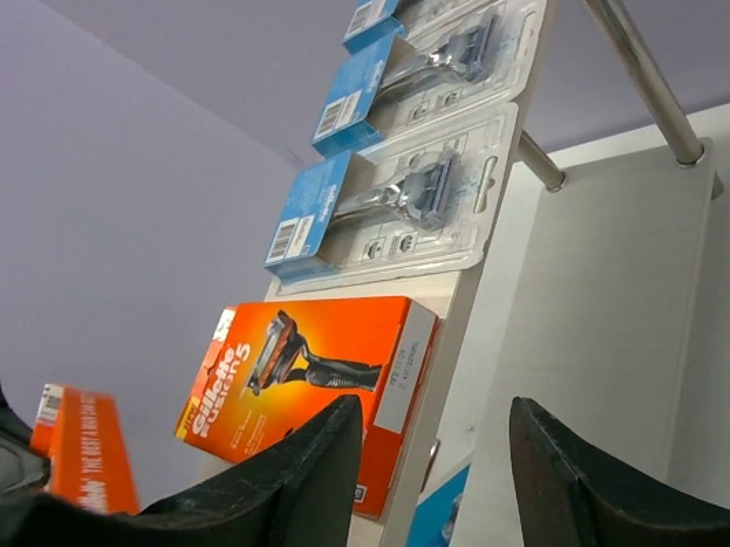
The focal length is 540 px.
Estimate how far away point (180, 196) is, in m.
0.865
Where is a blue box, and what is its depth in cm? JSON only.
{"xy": [373, 21], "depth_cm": 42.0}
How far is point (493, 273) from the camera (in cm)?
75.8
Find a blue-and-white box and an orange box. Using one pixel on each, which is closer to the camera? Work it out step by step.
Blue-and-white box: pixel (294, 259), depth ≈ 35.6 cm
Orange box: pixel (77, 432), depth ≈ 23.4 cm
Compare the depths: 23.4 < 35.6
Closer to the camera: orange box
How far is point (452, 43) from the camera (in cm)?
34.1
